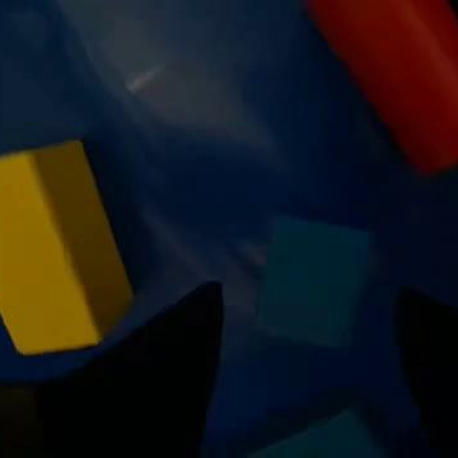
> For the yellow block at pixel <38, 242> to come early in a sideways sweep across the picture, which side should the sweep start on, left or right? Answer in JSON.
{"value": "left"}
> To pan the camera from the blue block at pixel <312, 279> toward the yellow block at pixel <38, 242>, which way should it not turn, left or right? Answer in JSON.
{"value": "right"}
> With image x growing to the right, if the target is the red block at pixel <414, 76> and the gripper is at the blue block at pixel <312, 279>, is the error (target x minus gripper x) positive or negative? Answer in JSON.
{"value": "positive"}
